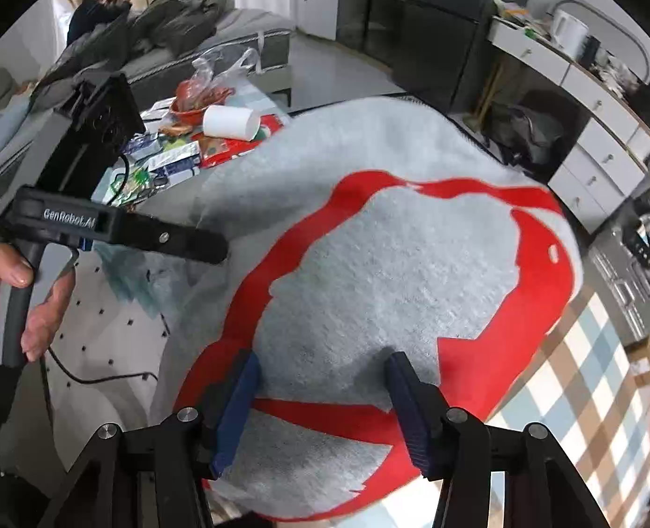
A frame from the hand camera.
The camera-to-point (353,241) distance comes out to 133 mm.
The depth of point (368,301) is 118 mm.
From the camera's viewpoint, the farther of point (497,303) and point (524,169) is point (524,169).
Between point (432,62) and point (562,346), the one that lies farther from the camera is point (432,62).
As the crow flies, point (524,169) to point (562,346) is 1393 mm.
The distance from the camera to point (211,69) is 600 mm.
